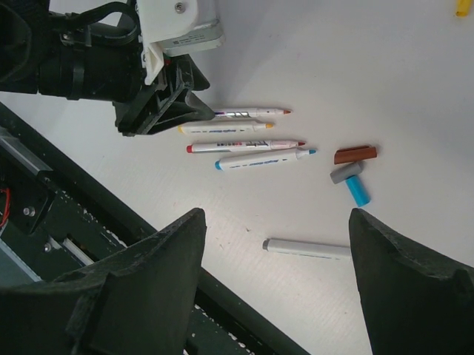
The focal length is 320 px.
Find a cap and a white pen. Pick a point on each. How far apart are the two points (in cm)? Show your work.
Cap: at (353, 181), depth ≈ 31.6 cm
White pen: at (253, 146), depth ≈ 34.2 cm
Gap in the image plane ≈ 10.8 cm
Depth gap = 34.2 - 31.6 = 2.6 cm
Distance = √(gap in the image plane² + depth gap²) = √(10.8² + 2.6²) = 11.1 cm
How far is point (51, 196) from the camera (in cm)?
41.6
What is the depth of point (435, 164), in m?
0.302
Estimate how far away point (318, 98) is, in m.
0.332
